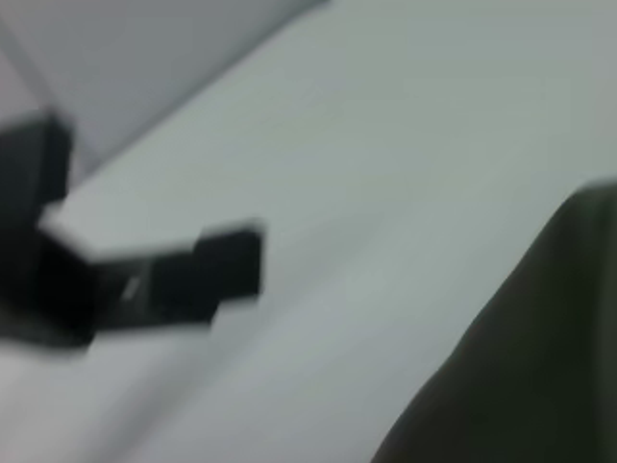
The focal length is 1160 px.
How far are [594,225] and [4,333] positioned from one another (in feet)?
0.74

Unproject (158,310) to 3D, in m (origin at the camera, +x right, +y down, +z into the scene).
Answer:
(-0.054, 0.028, 0.424)

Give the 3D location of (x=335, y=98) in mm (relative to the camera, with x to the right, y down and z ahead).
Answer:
(17, -83, 722)

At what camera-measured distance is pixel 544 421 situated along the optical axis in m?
0.39

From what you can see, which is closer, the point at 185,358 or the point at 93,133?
the point at 185,358

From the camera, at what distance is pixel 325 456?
444 mm

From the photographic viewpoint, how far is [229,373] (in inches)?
20.89

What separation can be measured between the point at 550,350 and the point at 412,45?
0.35 metres

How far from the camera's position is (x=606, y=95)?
0.55m

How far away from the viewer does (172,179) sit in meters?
0.76

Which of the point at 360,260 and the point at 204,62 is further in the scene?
the point at 204,62

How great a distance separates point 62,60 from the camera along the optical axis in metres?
0.82

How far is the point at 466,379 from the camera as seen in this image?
0.42 metres

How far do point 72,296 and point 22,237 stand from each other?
0.134ft

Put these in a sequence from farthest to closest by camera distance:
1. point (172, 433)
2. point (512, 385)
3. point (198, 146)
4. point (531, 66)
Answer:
1. point (198, 146)
2. point (531, 66)
3. point (172, 433)
4. point (512, 385)

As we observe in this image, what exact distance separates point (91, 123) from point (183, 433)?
0.39 metres

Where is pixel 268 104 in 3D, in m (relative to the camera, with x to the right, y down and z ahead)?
(-0.027, -0.085, 0.775)

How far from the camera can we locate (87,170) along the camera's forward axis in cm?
84.3

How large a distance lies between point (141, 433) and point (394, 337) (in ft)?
0.42

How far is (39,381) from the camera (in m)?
0.63

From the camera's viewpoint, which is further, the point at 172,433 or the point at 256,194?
the point at 256,194

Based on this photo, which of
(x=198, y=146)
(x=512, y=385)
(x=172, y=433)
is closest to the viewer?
(x=512, y=385)

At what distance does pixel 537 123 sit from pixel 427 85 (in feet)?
0.39
